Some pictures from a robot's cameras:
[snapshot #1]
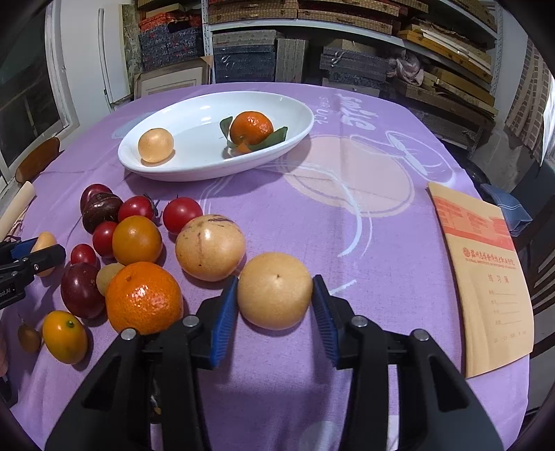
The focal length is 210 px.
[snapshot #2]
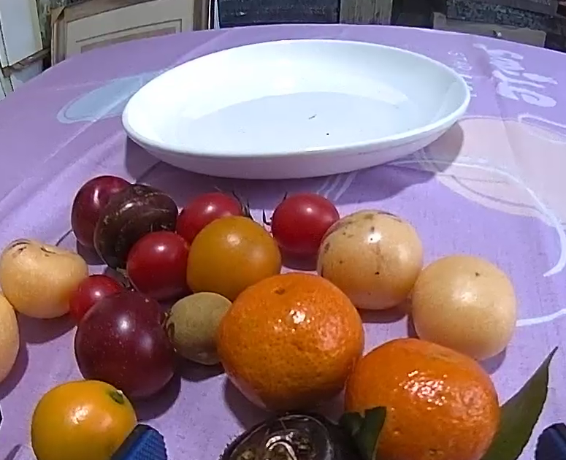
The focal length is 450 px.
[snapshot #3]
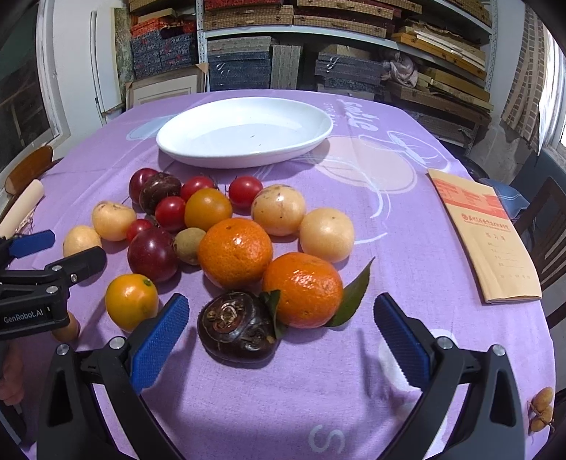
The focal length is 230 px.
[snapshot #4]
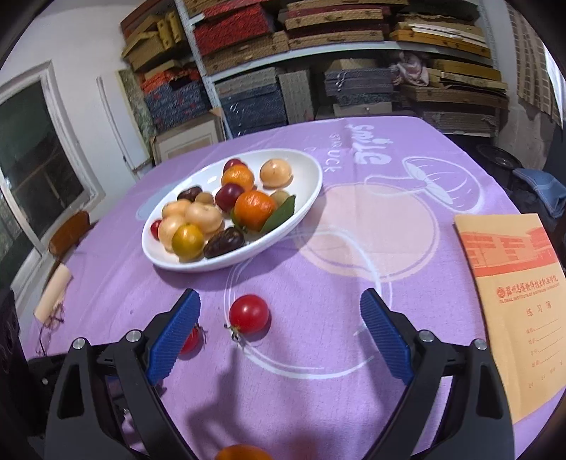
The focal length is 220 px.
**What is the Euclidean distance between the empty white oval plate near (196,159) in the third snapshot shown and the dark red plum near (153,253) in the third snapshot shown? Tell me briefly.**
12.5 cm

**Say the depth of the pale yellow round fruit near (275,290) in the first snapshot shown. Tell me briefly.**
About 10.4 cm from the camera.

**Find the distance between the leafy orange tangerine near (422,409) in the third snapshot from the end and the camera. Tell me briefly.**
About 10.7 cm from the camera.

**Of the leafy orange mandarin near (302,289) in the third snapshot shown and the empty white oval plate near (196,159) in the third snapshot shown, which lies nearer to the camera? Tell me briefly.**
Looks like the leafy orange mandarin.

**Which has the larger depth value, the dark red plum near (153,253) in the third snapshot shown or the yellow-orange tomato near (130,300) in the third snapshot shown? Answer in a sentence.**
The dark red plum is further.

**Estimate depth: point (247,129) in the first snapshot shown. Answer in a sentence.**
I'd estimate 19.0 cm.

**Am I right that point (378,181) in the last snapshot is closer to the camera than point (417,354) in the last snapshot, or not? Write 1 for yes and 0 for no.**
0

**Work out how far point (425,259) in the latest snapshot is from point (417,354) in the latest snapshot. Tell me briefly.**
roughly 13.6 cm

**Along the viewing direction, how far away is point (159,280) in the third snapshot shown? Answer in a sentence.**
It's about 13.7 cm away.

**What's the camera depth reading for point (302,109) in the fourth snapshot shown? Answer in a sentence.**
It's about 116.8 cm away.

